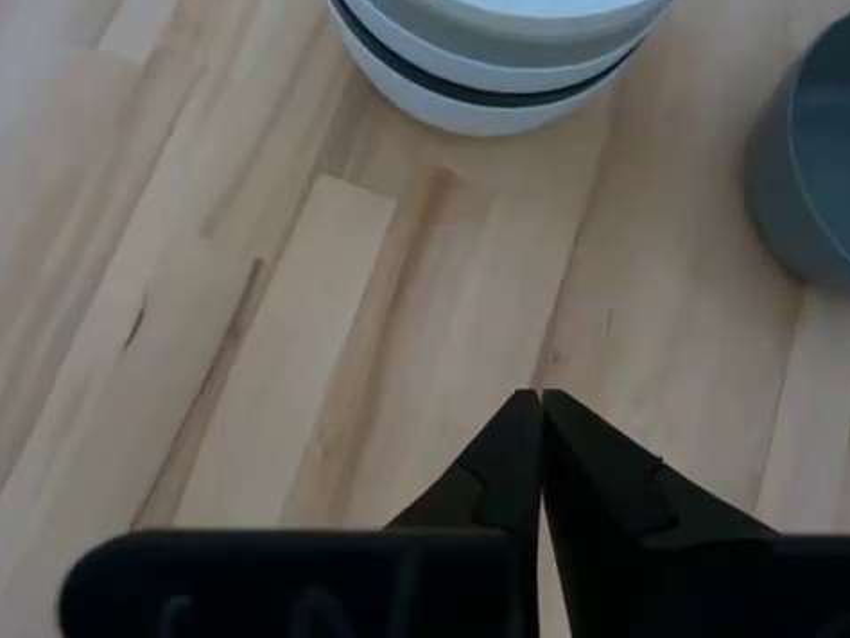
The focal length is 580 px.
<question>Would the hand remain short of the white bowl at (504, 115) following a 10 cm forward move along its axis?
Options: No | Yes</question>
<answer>Yes</answer>
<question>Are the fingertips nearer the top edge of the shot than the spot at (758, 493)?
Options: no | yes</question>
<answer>yes</answer>
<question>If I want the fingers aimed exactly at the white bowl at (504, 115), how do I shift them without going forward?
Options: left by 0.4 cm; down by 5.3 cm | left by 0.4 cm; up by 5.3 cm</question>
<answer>left by 0.4 cm; up by 5.3 cm</answer>
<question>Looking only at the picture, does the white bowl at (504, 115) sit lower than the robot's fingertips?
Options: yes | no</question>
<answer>no</answer>
